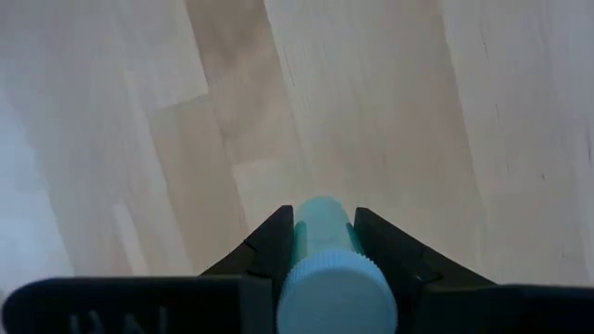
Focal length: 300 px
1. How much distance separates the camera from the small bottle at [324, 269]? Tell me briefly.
Depth: 57mm.
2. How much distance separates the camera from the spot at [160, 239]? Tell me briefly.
Depth: 206mm.
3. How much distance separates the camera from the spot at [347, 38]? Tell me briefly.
Depth: 171mm.
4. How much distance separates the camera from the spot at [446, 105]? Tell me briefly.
Depth: 168mm.
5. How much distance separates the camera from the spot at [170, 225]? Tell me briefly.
Depth: 204mm.
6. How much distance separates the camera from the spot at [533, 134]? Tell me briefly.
Depth: 163mm.
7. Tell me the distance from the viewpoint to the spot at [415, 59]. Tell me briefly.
167mm.
